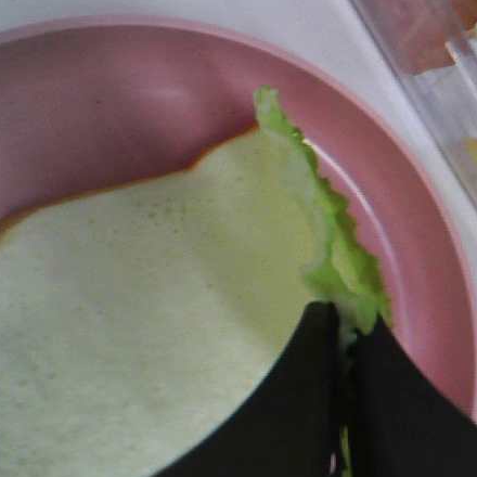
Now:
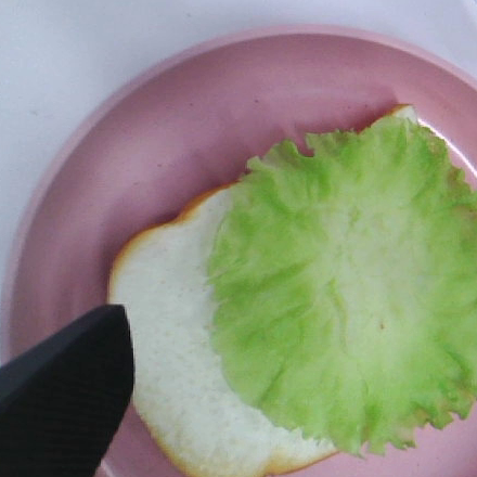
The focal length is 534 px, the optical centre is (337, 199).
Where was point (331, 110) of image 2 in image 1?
[191, 118]
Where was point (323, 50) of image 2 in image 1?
[178, 47]
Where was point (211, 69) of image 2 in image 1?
[32, 62]
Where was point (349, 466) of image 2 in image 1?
out of view
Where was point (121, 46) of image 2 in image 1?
out of view
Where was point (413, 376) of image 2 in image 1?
hidden
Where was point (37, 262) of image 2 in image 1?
out of view
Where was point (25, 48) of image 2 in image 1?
out of view
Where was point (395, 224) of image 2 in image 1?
[264, 248]
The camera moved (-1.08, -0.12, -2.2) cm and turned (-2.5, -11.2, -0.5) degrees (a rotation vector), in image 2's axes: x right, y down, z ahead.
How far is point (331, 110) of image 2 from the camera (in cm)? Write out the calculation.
In image 1: (191, 118)
Lens distortion: small
Corrected for the turn = (191, 118) rotated by (2.5, 11.2, 0.5) degrees = (299, 96)
Disparity in x = 299 − 331 = -32 px
Pixels from centre = 299 − 337 = -38 px
Depth = (focal length × move right − pixels from centre × move ahead) ÷ disparity = (534 × (-1.08) − (-38) × (-2.2)) ÷ (-32) = (-576.72 − 83.6) ÷ (-32) = -660.32 ÷ (-32) = 20.6 cm
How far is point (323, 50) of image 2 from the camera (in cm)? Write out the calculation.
In image 1: (178, 47)
Lens distortion: small
Corrected for the turn = (178, 47) rotated by (2.5, 11.2, 0.5) degrees = (287, 27)
Disparity in x = 287 − 323 = -36 px
Pixels from centre = 287 − 337 = -50 px
Depth = (focal length × move right − pixels from centre × move ahead) ÷ disparity = (534 × (-1.08) − (-50) × (-2.2)) ÷ (-36) = (-576.72 − 110) ÷ (-36) = -686.72 ÷ (-36) = 19.1 cm
